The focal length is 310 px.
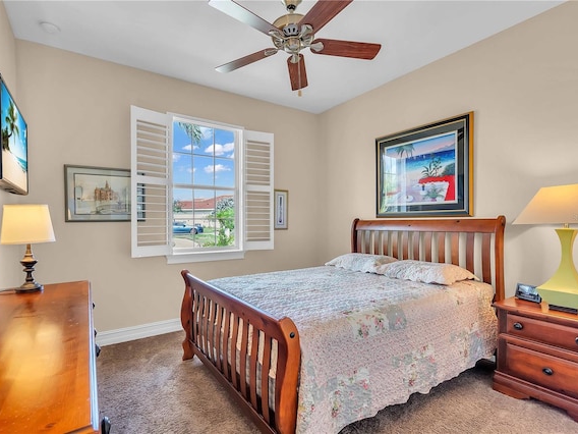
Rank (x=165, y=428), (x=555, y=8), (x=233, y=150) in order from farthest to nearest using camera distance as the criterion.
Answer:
(x=233, y=150) > (x=555, y=8) > (x=165, y=428)

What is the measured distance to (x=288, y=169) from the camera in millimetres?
4478

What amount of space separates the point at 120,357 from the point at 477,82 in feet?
13.6

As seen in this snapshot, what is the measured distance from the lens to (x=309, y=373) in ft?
4.94

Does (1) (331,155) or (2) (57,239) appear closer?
(2) (57,239)

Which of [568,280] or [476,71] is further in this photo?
[476,71]

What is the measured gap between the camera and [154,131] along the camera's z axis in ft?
10.8

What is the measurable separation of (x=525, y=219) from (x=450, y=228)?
2.59 ft

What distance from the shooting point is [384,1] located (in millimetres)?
2290

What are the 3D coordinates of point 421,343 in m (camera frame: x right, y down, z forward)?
(0.86, 0.83, 2.05)

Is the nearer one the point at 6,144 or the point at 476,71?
the point at 6,144

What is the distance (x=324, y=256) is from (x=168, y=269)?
220 centimetres

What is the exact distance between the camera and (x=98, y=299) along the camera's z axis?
3079mm

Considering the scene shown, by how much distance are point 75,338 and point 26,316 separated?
1.55ft

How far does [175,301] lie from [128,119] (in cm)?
205

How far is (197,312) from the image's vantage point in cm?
258

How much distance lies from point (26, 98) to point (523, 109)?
4.29 meters

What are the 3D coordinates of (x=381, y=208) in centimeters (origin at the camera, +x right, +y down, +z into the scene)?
(110, -10, 374)

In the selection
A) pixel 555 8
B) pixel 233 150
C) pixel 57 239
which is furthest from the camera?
pixel 233 150

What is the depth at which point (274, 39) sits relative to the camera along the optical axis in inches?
79.5

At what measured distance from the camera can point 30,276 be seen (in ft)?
6.24

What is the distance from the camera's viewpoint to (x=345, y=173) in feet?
14.1

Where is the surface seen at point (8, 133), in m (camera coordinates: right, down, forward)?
(-1.79, -0.53, 1.94)
